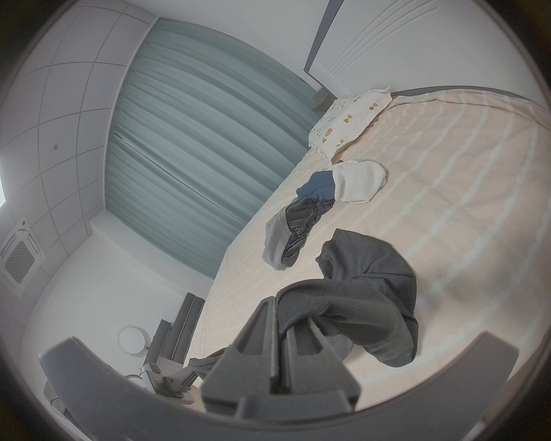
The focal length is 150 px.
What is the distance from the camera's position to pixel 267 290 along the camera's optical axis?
1.707 feet

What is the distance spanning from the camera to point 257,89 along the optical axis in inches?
44.93

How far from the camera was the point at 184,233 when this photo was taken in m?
2.145

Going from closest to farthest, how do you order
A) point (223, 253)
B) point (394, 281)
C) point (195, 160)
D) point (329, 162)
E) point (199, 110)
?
point (394, 281), point (329, 162), point (199, 110), point (195, 160), point (223, 253)

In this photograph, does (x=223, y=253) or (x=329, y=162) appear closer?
(x=329, y=162)

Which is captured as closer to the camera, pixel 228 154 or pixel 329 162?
pixel 329 162

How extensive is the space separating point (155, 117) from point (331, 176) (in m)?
2.074

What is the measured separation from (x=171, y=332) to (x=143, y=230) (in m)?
1.839

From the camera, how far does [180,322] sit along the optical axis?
1868 millimetres

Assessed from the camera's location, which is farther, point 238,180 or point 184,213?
point 184,213

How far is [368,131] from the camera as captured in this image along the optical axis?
513 mm

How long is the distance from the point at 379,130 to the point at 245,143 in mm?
1301

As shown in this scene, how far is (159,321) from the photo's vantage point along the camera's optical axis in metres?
1.844

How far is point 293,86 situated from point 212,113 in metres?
0.856

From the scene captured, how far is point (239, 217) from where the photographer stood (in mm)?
1924

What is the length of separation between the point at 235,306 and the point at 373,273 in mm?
662

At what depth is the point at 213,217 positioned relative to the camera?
76.41 inches

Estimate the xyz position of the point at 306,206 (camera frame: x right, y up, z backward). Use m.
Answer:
(0.106, 0.047, -0.496)

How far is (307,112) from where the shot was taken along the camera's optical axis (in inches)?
49.35

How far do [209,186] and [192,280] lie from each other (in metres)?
1.941

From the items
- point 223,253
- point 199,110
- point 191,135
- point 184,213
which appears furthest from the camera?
point 223,253

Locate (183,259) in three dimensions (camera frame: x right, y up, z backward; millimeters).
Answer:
(-1747, -742, -2518)

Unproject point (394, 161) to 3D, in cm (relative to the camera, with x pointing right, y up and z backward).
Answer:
(32.8, 16.2, -32.3)
